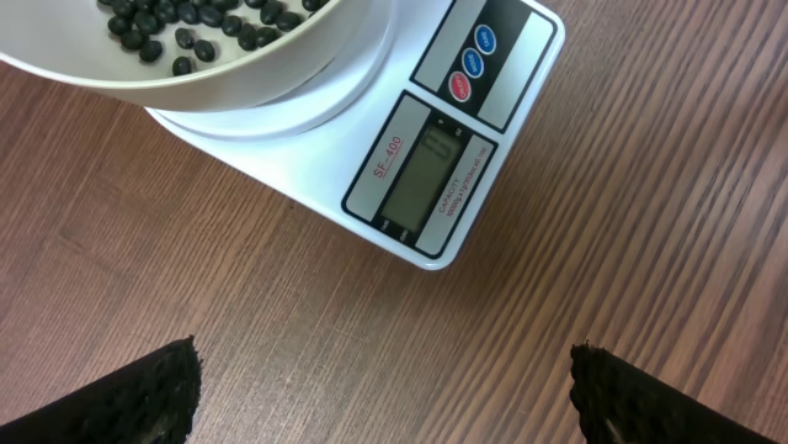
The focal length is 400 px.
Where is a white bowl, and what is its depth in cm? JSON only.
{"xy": [58, 43], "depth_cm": 14.9}
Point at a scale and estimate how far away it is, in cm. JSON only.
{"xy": [382, 143], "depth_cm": 19.7}
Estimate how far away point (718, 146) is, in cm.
22.2
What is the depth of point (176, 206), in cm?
21.7
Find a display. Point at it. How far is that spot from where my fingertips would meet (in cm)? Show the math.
Where the fingertips would meet: pixel (390, 364), depth ≈ 9.5 cm
Display: pixel (409, 205), depth ≈ 19.8 cm
Forward = object depth − fingertip depth = 19.8 − 9.5 = 10.3 cm
Right of the fingertips ≈ 0.8 cm
Down from the fingertips ≈ -4.3 cm
Total distance = √(forward² + right² + down²) = √(10.3² + 0.8² + (-4.3)²) = 11.2 cm
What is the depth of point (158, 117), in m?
0.199
